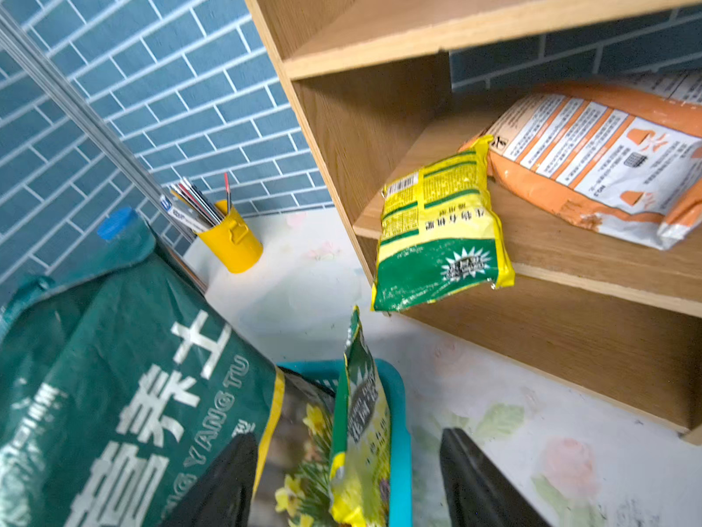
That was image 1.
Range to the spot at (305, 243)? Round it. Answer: approximately 62 centimetres
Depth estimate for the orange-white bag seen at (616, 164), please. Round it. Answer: approximately 22 centimetres
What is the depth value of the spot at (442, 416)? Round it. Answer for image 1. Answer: approximately 33 centimetres
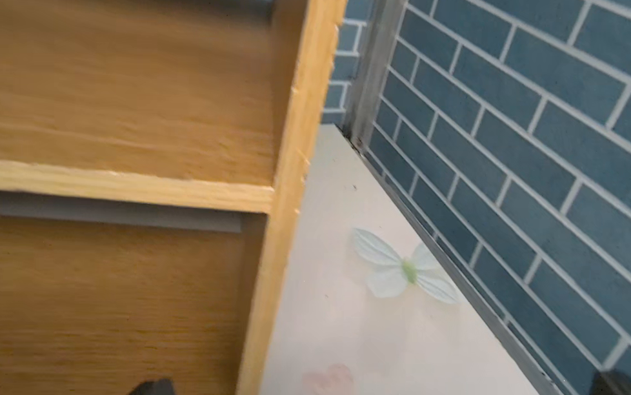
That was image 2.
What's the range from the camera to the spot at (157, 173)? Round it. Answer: approximately 16 centimetres
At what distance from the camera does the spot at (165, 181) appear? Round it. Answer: approximately 16 centimetres
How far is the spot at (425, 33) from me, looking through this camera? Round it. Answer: approximately 51 centimetres
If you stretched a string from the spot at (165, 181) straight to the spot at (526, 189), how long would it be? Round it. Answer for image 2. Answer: approximately 36 centimetres
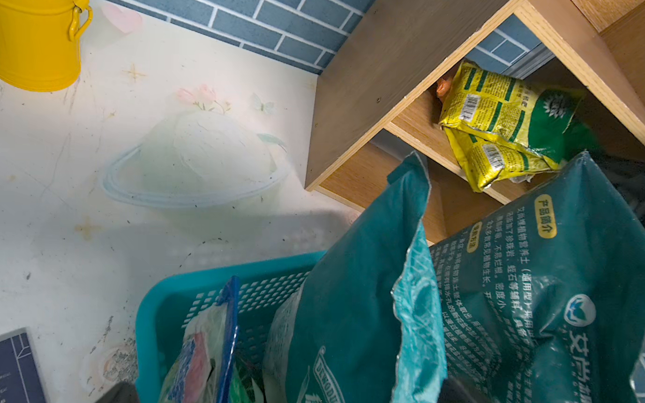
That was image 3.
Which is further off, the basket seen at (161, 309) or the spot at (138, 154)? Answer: the spot at (138, 154)
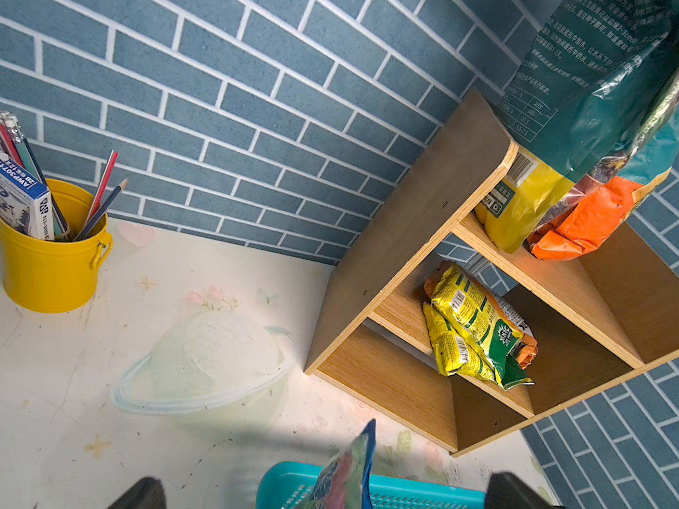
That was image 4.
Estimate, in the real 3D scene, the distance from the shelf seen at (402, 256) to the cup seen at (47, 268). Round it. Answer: approximately 40 centimetres
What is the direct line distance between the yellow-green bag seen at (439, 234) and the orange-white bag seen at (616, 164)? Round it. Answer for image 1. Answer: approximately 13 centimetres
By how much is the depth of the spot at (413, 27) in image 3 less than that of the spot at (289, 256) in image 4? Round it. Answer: 31 centimetres
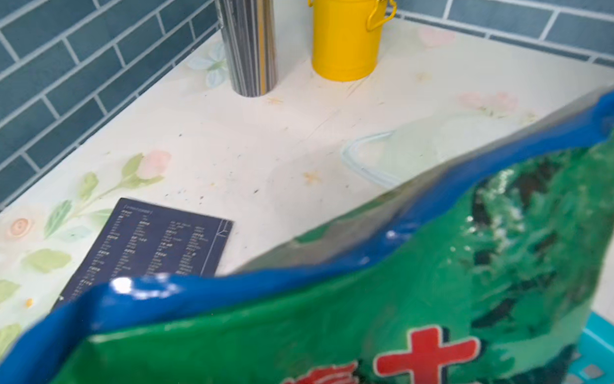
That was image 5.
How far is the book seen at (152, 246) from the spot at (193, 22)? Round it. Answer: approximately 40 centimetres
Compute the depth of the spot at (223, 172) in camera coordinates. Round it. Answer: approximately 39 centimetres
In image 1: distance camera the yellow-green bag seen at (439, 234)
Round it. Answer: approximately 24 centimetres
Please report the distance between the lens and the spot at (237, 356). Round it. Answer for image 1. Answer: approximately 19 centimetres
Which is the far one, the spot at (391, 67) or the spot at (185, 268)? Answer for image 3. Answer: the spot at (391, 67)
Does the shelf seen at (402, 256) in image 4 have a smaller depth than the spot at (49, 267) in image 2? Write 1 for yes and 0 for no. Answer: 0
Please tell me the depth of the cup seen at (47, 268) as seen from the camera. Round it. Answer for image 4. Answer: approximately 35 centimetres
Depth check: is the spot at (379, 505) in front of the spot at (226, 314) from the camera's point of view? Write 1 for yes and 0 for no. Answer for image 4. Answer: 1
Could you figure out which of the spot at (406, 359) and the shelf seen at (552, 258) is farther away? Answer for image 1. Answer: the spot at (406, 359)
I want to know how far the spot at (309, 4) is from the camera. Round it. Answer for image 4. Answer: approximately 43 centimetres
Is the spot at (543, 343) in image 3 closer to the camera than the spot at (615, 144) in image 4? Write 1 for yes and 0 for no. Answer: 1
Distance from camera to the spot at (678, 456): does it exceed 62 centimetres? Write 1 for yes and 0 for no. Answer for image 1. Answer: 0
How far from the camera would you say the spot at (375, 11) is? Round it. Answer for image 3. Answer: approximately 54 centimetres
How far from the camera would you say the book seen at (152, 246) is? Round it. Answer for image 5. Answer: approximately 32 centimetres
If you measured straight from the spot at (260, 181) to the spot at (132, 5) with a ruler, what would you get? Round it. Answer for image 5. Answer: approximately 31 centimetres
